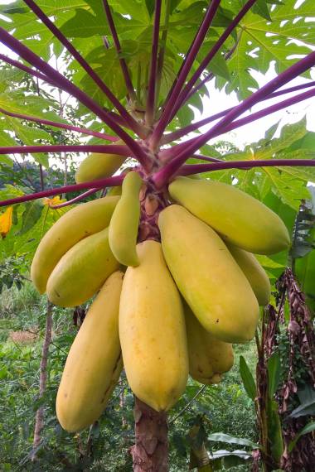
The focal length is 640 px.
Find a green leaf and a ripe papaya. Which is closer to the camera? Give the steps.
Green leaf: at (274, 431), depth ≈ 274.3 cm
Ripe papaya: at (152, 331), depth ≈ 109.5 cm
Depths: 109.5 < 274.3
Closer to the camera: ripe papaya
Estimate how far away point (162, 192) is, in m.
1.366
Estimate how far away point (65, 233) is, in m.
1.326
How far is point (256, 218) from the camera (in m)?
1.184
